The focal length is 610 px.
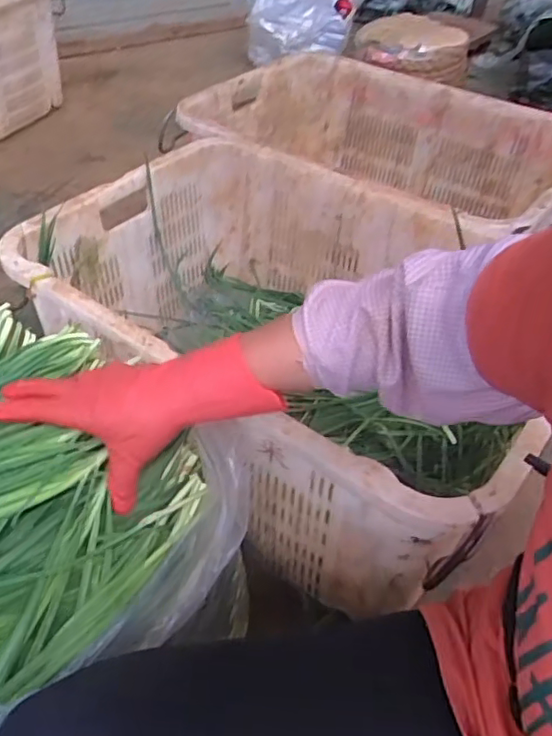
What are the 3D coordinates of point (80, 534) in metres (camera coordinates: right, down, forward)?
(-0.156, 0.133, 0.474)

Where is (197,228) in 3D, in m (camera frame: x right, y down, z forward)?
(-0.135, -0.239, 1.046)

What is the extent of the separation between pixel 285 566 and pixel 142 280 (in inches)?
20.03

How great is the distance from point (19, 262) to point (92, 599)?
43.5 centimetres

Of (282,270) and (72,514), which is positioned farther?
(282,270)

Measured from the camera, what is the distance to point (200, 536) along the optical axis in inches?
19.03

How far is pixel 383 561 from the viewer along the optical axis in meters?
0.612

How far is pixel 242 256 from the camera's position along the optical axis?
108.1cm

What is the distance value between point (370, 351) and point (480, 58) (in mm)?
2268

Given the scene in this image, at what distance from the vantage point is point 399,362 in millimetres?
431

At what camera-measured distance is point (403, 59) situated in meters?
1.779

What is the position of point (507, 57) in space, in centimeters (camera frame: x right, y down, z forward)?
(80.9, -108.6, 220.1)

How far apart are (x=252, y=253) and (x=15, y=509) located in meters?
0.712

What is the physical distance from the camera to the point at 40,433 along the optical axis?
478 mm

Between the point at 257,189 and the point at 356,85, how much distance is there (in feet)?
1.611

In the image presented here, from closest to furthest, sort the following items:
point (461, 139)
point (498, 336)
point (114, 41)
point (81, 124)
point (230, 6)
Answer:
point (498, 336) < point (461, 139) < point (81, 124) < point (114, 41) < point (230, 6)

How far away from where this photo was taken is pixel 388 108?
1318 mm

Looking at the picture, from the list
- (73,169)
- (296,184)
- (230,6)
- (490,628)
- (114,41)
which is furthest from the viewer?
(230,6)

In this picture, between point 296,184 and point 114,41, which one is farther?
point 114,41

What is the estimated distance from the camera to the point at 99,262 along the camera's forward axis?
89.7cm

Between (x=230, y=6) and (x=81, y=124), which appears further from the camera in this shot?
(x=230, y=6)

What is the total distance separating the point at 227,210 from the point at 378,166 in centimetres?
47.8

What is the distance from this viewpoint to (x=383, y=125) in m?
1.356
